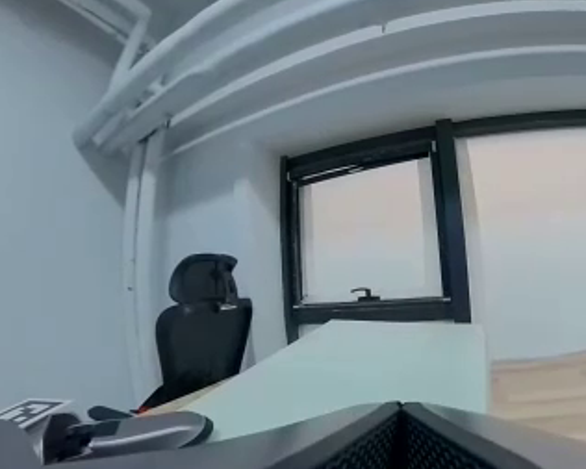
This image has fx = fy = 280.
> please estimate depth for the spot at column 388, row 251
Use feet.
around 4.1 feet
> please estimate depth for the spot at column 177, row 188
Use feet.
around 5.8 feet
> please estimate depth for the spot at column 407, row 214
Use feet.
around 4.0 feet
